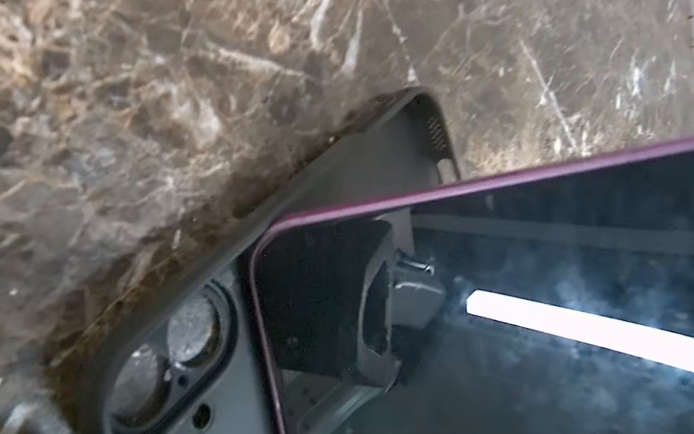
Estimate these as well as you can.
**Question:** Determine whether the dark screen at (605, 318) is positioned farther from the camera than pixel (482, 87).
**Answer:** no

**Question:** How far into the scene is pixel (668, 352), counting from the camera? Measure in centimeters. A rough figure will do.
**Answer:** about 13 centimeters

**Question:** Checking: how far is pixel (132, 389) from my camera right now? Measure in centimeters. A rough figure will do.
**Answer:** about 10 centimeters

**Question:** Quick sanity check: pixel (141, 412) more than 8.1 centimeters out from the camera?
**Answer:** yes

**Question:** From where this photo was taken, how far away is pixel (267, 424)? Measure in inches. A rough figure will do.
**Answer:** about 5 inches

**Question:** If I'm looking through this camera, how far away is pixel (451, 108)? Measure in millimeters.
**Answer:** about 214 millimeters

